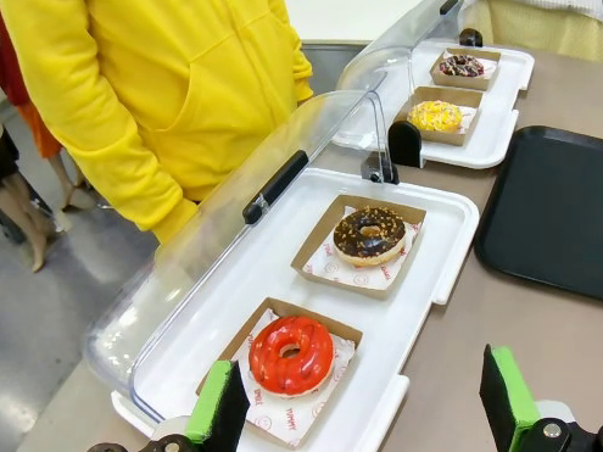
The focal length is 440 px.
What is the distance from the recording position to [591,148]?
0.627 m

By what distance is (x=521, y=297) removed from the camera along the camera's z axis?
470 millimetres

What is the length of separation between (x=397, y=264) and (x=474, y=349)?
0.144 m

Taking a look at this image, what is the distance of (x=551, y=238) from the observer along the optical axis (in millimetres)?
519

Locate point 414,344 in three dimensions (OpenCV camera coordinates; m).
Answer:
(0.124, 0.130, 0.464)

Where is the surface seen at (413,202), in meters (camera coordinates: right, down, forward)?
(0.156, -0.033, 0.602)

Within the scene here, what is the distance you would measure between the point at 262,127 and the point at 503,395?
65.2 cm

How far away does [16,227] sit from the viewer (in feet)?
7.971

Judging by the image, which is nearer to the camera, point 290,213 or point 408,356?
point 408,356

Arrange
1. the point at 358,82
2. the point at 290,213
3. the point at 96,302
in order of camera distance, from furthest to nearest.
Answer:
the point at 96,302 → the point at 290,213 → the point at 358,82

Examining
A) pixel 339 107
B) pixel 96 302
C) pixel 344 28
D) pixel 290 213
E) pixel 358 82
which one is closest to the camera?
pixel 339 107

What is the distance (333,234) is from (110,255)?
199.4 centimetres

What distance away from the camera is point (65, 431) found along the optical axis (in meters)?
0.467

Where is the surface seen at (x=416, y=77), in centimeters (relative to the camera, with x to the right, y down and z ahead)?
(24.4, -32.2, 89.4)

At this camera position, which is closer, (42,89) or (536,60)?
(42,89)

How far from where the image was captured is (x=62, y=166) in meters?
2.496

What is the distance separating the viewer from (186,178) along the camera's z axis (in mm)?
692

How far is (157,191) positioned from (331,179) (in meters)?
0.264

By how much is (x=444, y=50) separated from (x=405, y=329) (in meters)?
0.718

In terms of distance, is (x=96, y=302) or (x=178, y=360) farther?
(x=96, y=302)

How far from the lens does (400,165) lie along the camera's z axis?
696 mm

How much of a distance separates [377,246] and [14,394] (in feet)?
6.733

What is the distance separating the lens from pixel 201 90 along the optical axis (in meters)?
0.595
